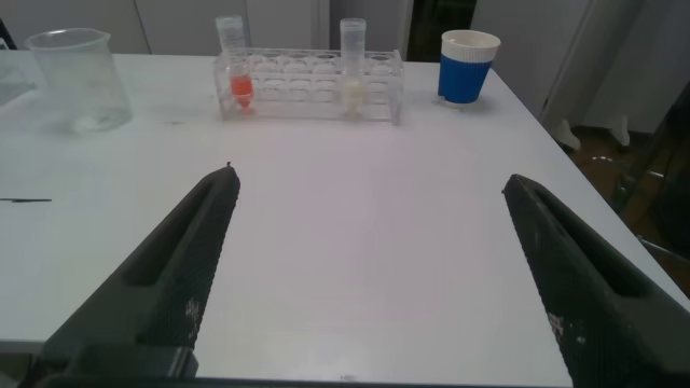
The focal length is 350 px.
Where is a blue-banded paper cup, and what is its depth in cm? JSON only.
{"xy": [470, 46], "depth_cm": 44.5}
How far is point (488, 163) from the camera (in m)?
0.40
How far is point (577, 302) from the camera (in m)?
0.08
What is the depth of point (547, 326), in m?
0.24
